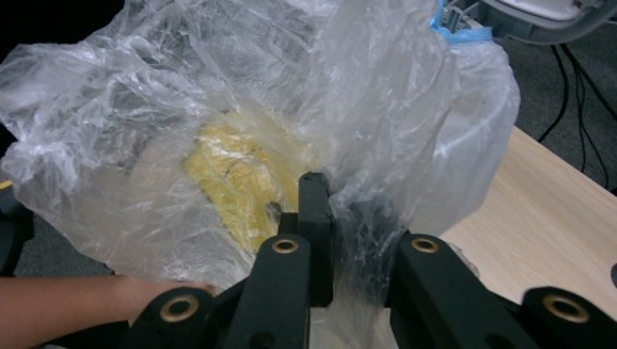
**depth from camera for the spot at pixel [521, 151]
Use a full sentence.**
The spot at pixel [521, 151] appears at a camera distance of 461 millimetres.

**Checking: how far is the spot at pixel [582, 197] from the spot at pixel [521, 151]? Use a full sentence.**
The straight-line distance between the spot at pixel [582, 197] and the spot at pixel [521, 151] is 93 millimetres.

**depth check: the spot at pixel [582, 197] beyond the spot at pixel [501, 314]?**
Yes

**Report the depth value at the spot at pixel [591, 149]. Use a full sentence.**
The picture puts the spot at pixel [591, 149] at a depth of 1212 millimetres.

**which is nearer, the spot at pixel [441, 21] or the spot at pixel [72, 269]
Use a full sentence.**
Out of the spot at pixel [441, 21] and the spot at pixel [72, 269], closest to the camera is the spot at pixel [441, 21].

